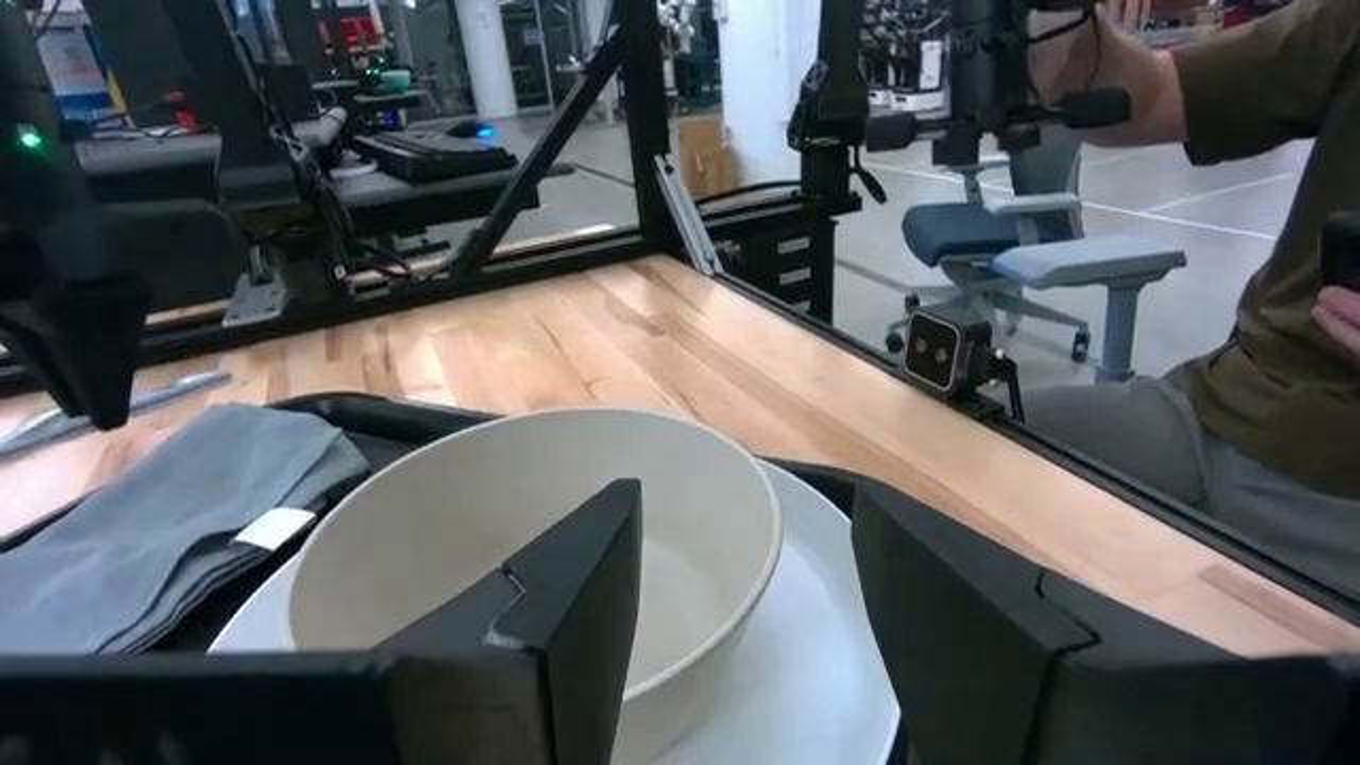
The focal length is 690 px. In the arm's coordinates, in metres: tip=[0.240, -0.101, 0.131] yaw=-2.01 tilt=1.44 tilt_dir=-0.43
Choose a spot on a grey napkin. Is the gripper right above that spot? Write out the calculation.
Grey napkin: at (115, 570)
Where the gripper would land: below the picture
Error right in the picture ≈ -0.306 m
Error up in the picture ≈ 0.169 m
Picture right, in the arm's axes = (cos(yaw), sin(yaw)) = (cos(-2.01), sin(-2.01)) = (-0.425, -0.905)
Picture up, in the arm's axes = (-sin(yaw), cos(yaw)) = (0.905, -0.425)
Move = error right × picture right + error up × picture up = -0.306 × (-0.425, -0.905) + 0.169 × (0.905, -0.425) = (0.283, 0.205) m
New position = tip + move = (0.240, -0.101) + (0.283, 0.205) = (0.523, 0.104) m
Length of the move = √(0.283² + 0.205²) = 0.349 m
Lined up (within 0.02 m)? 0.349 ≥ 0.02, so no
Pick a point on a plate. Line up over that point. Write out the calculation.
Plate: at (804, 710)
Where the gripper would land: below the picture
Error right in the picture ≈ 0.022 m
Error up in the picture ≈ 0.079 m
Picture right, in the arm's axes = (cos(yaw), sin(yaw)) = (cos(-2.01), sin(-2.01)) = (-0.425, -0.905)
Picture up, in the arm's axes = (-sin(yaw), cos(yaw)) = (0.905, -0.425)
Move = error right × picture right + error up × picture up = 0.022 × (-0.425, -0.905) + 0.079 × (0.905, -0.425) = (0.062, -0.053) m
New position = tip + move = (0.240, -0.101) + (0.062, -0.053) = (0.302, -0.154) m
Length of the move = √(0.062² + (-0.053)²) = 0.082 m
Lined up before the move (within 0.02 m)? 0.082 ≥ 0.02, so no
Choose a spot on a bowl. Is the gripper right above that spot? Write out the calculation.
Bowl: at (432, 523)
Where the gripper would land: below the picture
Error right in the picture ≈ -0.132 m
Error up in the picture ≈ 0.154 m
Picture right, in the arm's axes = (cos(yaw), sin(yaw)) = (cos(-2.01), sin(-2.01)) = (-0.425, -0.905)
Picture up, in the arm's axes = (-sin(yaw), cos(yaw)) = (0.905, -0.425)
Move = error right × picture right + error up × picture up = -0.132 × (-0.425, -0.905) + 0.154 × (0.905, -0.425) = (0.195, 0.054) m
New position = tip + move = (0.240, -0.101) + (0.195, 0.054) = (0.435, -0.047) m
Length of the move = √(0.195² + 0.054²) = 0.202 m
Lined up (within 0.02 m)? 0.202 ≥ 0.02, so no
